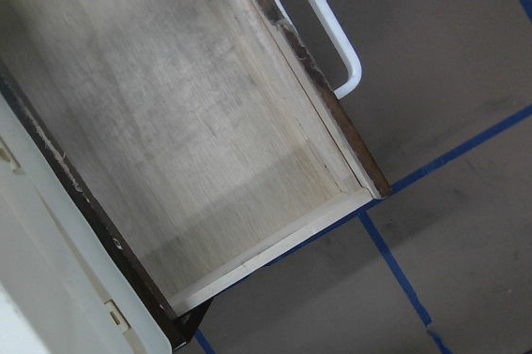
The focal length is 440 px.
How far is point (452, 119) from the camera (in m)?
0.449
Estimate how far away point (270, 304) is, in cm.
50.9
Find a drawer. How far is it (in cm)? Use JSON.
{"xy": [187, 121], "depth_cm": 37.0}
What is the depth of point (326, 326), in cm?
50.5
